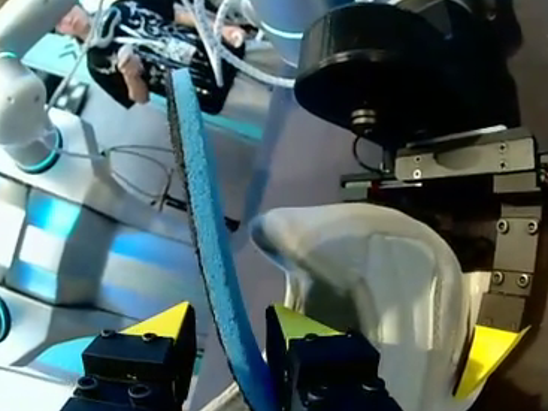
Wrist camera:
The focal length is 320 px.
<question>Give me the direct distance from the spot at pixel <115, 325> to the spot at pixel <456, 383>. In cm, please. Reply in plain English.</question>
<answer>distance from the spot at pixel <115, 325> to the spot at pixel <456, 383> is roughly 79 centimeters</answer>
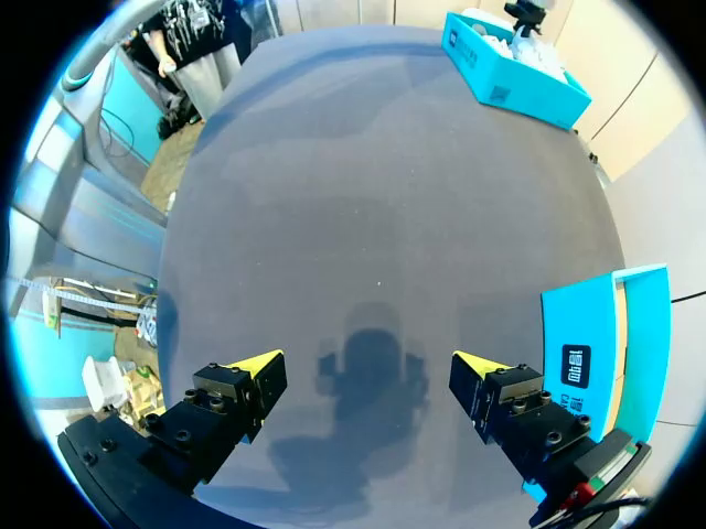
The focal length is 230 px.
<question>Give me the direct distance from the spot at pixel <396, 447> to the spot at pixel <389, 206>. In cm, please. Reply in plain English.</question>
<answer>distance from the spot at pixel <396, 447> to the spot at pixel <389, 206> is roughly 33 centimeters</answer>
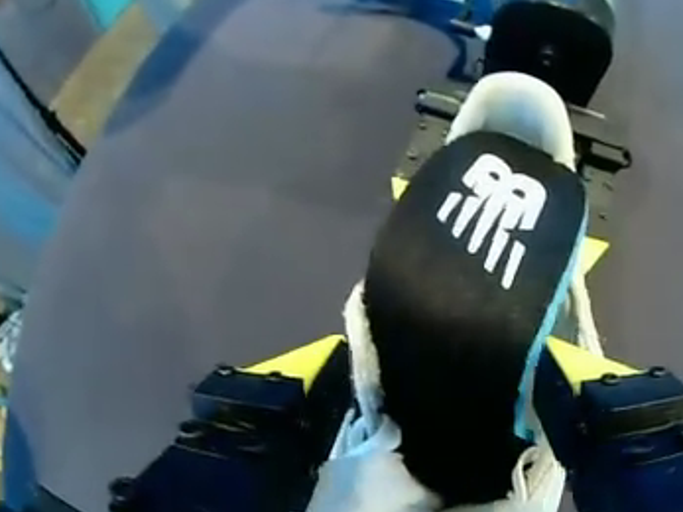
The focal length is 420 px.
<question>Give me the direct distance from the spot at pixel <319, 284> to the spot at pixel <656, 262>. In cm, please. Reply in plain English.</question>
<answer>distance from the spot at pixel <319, 284> to the spot at pixel <656, 262> is roughly 22 centimeters</answer>
